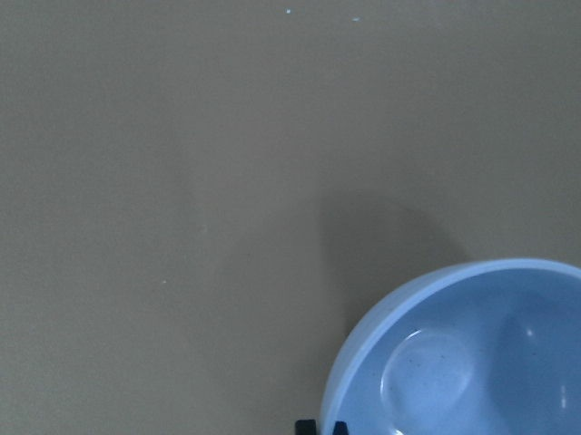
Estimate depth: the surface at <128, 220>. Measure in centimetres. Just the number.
17.7

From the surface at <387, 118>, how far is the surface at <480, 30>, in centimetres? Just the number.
6.1

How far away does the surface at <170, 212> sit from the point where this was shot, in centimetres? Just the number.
18.0

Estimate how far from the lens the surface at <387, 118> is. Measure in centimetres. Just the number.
19.1

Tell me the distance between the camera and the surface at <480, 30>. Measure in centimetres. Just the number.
19.5

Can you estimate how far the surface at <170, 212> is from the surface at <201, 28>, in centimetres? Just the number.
7.8

